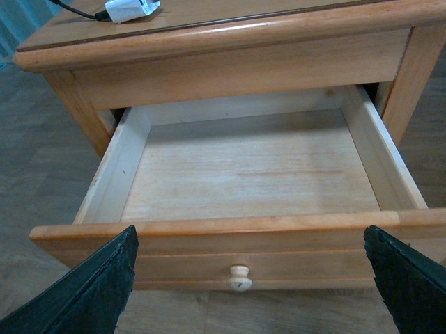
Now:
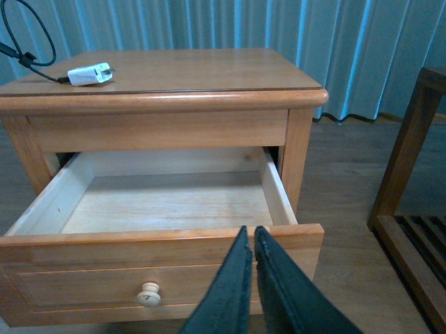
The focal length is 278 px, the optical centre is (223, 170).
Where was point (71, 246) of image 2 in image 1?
[151, 237]
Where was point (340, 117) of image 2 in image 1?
hidden
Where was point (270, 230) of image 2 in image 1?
[400, 220]
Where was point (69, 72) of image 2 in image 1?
[107, 4]
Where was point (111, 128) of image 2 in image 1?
[169, 75]
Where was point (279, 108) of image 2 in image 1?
[400, 27]
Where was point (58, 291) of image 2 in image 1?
[141, 270]
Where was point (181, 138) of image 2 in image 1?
[256, 81]
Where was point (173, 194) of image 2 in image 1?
[241, 144]
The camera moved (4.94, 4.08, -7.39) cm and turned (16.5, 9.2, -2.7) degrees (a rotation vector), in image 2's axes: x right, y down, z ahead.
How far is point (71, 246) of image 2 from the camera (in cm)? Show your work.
In image 1: (151, 237)
Lens distortion: small
Corrected for the turn = (151, 237) rotated by (-16.5, -9.2, 2.7) degrees = (82, 333)
Disparity in y = 333 - 246 = 87 px
Pixels from centre = 333 - 170 = 163 px
Depth = (focal length * move down - pixels from centre * move ahead) / disparity = (278 * 4.08 - 163 * (-7.39)) / 87 = (1134.24 - (-1204.57)) / 87 = 2338.81 / 87 = 26.9 cm
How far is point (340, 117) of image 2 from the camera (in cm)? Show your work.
In image 1: hidden, so can't triangulate
Estimated depth ~ 165.9 cm
